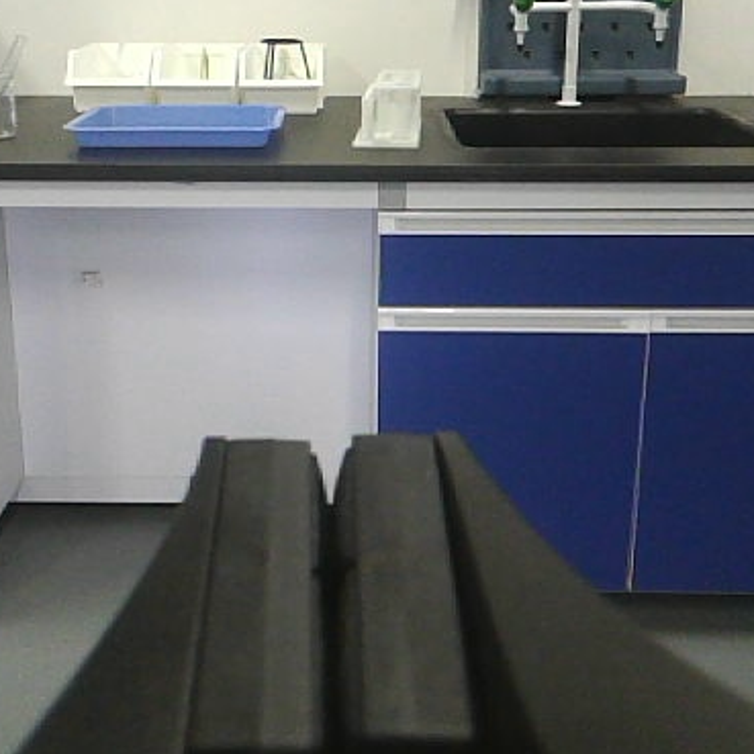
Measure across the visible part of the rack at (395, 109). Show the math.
True size ≈ 8.7 cm
Edge pixels: (362, 109), (419, 109)
Size in pixels = 419 - 362 = 57 px
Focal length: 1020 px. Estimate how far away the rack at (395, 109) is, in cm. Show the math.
Distance = focal length * true size / size in pixels = 1020 * 8.7 / 57 = 155.7 cm
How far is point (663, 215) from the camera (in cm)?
142.1
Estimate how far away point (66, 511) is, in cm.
198.8
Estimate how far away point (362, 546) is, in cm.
9.2
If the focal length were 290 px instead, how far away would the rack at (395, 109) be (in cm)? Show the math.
Distance = focal length * true size / size in pixels = 290 * 8.7 / 57 = 44.3 cm
